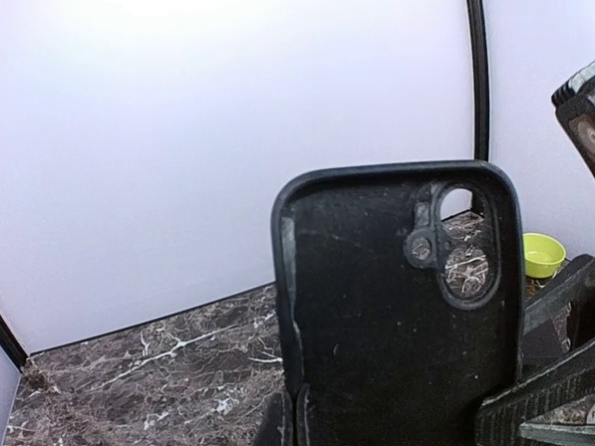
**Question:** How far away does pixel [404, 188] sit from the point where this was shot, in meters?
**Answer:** 0.094

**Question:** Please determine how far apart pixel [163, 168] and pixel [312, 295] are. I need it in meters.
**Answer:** 0.525

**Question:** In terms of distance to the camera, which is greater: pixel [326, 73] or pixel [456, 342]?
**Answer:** pixel [326, 73]

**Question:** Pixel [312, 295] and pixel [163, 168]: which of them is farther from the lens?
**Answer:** pixel [163, 168]

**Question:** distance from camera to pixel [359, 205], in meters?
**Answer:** 0.093

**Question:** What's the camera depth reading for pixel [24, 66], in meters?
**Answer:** 0.391

